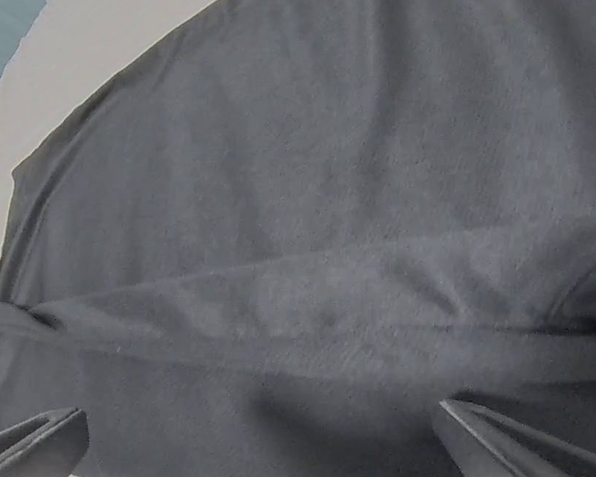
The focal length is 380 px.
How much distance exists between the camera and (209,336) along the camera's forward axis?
155 millimetres

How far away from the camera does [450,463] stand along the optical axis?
9.8 centimetres

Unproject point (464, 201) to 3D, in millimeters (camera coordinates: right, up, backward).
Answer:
(58, 12, -129)

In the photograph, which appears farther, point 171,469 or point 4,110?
point 4,110

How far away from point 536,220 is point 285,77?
143mm

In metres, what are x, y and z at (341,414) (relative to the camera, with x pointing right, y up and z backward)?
(0.015, -0.057, -0.119)

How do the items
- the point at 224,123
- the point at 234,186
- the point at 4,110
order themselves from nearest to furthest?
the point at 234,186, the point at 224,123, the point at 4,110

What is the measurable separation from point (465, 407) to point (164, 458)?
12.0 centimetres

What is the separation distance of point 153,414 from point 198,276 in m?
0.07

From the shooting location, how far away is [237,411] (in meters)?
0.14

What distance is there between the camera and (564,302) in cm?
10.1

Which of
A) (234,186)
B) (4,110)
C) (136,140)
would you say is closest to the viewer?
(234,186)

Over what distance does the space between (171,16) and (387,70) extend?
0.813 ft

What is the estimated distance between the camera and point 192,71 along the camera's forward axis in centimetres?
24.5

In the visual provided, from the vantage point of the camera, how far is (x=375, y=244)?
13.9 cm

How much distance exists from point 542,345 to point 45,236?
1.074 ft

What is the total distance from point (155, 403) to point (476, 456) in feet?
0.43

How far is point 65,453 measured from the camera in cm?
7.3

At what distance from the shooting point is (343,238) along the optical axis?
146 mm

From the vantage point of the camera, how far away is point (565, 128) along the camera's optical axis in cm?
11.9

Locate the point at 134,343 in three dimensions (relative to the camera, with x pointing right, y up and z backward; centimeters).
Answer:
(-7.9, -5.2, -17.3)

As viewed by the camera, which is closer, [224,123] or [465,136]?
[465,136]

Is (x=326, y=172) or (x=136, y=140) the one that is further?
(x=136, y=140)
